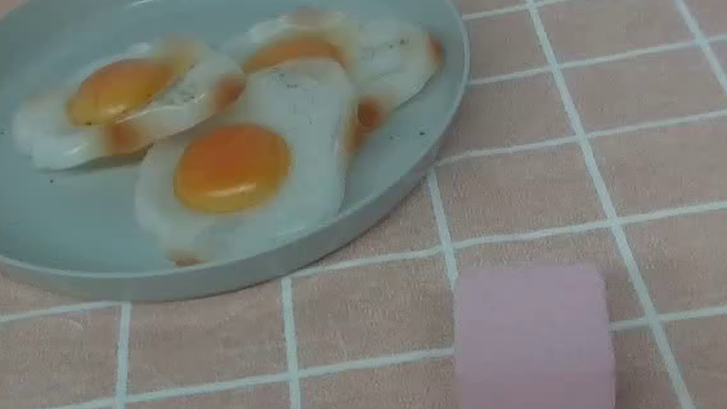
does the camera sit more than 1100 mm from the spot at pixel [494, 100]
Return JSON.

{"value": false}

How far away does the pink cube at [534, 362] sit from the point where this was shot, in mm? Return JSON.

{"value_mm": 305}

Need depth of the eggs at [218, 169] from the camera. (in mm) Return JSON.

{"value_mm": 412}

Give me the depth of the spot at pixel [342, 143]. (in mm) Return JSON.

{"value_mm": 420}

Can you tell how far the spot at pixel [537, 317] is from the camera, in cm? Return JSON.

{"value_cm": 31.2}

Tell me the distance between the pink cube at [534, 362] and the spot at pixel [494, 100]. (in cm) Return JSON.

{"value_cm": 17.4}

